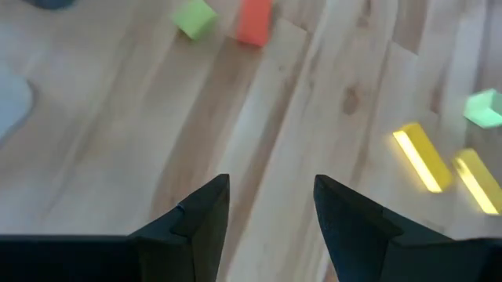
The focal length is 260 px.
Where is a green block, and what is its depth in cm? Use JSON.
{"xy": [483, 106], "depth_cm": 29.5}
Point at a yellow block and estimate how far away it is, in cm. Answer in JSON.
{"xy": [412, 138], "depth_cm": 27.4}
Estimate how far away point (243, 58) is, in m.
0.26
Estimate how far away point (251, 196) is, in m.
0.24
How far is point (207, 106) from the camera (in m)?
0.25
